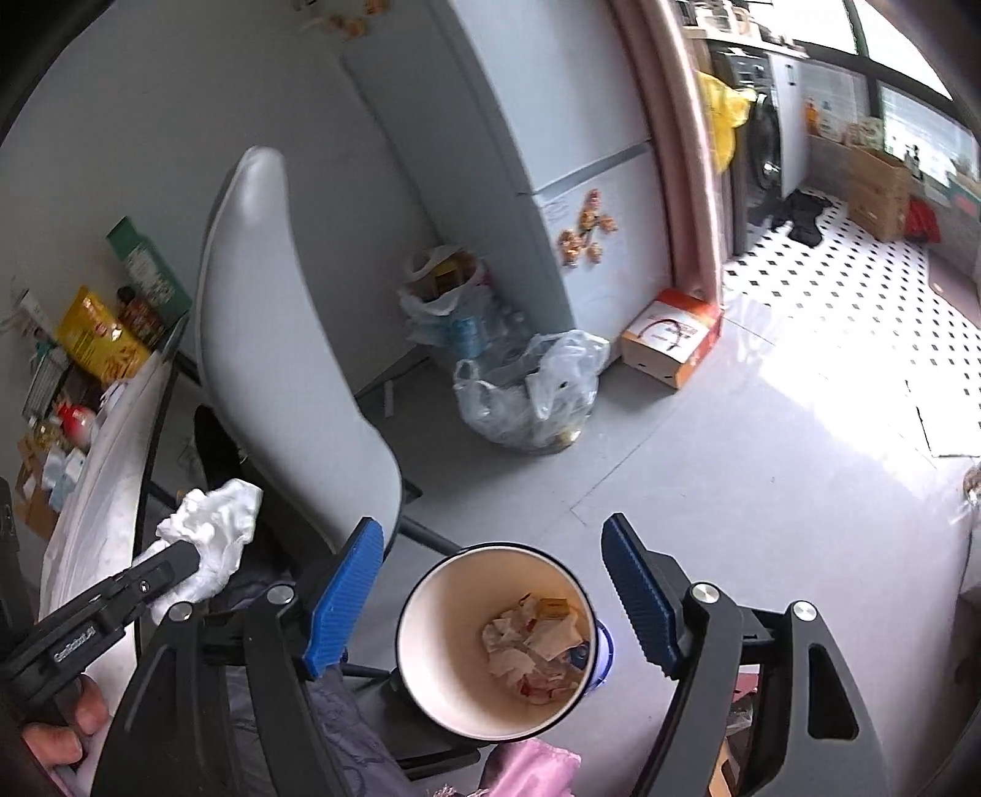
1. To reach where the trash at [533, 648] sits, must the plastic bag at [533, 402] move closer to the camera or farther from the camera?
closer
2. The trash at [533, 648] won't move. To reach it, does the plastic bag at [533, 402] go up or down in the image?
down
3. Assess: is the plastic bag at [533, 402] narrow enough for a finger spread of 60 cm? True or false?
true
